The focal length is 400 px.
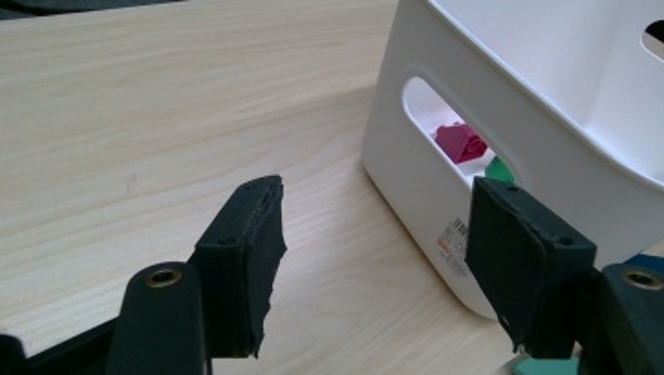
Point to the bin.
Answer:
(549, 88)

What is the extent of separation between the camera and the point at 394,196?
26.7 centimetres

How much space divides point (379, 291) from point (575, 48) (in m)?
0.28

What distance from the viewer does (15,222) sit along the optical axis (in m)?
0.24

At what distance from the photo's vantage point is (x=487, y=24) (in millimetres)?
290

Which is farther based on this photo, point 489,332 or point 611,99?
point 611,99

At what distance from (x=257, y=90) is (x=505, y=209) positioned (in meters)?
0.29

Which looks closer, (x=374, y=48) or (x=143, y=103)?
(x=143, y=103)

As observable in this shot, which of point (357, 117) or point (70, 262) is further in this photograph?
point (357, 117)

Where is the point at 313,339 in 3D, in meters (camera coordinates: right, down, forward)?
(-0.010, 0.087, 0.226)

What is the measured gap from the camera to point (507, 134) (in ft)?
0.55

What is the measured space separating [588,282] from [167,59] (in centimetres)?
36.6

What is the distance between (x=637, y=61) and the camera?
32.5 cm

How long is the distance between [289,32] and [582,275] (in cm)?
39.1

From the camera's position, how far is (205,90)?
0.34m

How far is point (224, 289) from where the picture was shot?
0.244 feet

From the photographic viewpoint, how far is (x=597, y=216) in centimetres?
14.7

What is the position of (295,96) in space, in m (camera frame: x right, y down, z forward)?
(-0.032, -0.080, 0.350)
